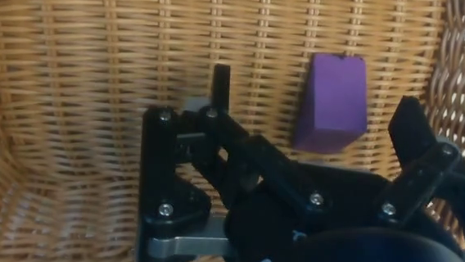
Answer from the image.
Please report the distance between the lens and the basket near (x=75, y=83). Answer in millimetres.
Approximately 268 mm.
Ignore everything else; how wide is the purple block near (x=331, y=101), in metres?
Approximately 0.037 m.
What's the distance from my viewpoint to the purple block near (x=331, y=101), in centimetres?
Approximately 26.9 cm.
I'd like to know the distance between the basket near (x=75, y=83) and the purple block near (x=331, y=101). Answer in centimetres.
Approximately 13.8 cm.
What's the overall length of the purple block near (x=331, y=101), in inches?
Approximately 2.3 in.
